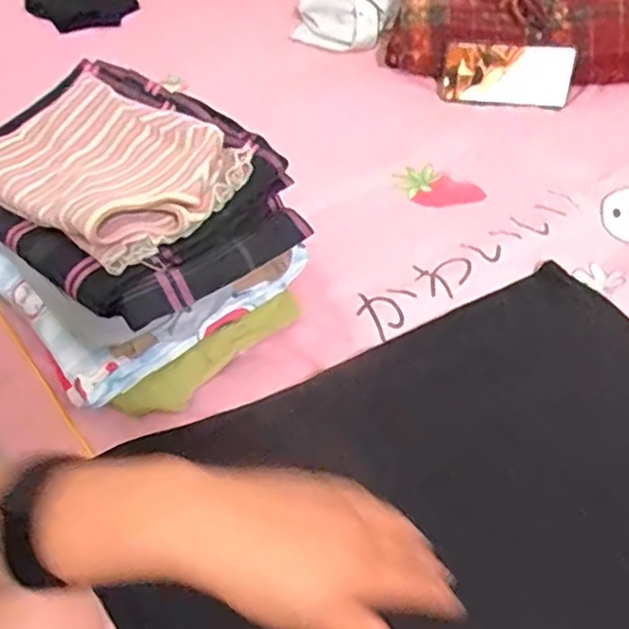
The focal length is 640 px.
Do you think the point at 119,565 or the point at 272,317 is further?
the point at 272,317

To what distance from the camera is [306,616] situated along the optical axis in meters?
0.298

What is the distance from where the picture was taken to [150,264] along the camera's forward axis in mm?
458

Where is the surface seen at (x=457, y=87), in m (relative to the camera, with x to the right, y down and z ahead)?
(0.185, -0.290, 0.872)

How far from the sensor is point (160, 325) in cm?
46.5

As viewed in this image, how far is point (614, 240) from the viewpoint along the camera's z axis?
66.2 cm

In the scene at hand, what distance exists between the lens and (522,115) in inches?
33.26

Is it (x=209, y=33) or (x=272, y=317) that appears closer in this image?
(x=272, y=317)

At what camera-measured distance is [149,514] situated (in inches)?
11.21

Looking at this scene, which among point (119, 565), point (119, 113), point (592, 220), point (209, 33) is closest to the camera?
point (119, 565)

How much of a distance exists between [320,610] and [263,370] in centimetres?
27.4

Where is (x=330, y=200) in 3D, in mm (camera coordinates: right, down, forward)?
(17, -122, 719)

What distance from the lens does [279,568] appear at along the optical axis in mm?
298

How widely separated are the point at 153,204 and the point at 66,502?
0.240 meters

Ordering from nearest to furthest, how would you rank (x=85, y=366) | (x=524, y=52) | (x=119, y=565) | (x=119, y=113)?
(x=119, y=565), (x=85, y=366), (x=119, y=113), (x=524, y=52)

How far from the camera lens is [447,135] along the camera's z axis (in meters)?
0.827

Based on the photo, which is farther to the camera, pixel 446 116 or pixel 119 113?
pixel 446 116

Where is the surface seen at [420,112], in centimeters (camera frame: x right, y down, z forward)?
(13.6, -25.7, 86.5)

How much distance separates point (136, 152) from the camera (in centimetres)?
51.5

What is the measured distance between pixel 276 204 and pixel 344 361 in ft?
0.465

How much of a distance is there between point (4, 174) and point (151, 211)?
0.441 ft

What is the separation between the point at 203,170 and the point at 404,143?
39.8cm

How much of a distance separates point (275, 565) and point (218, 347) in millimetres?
268
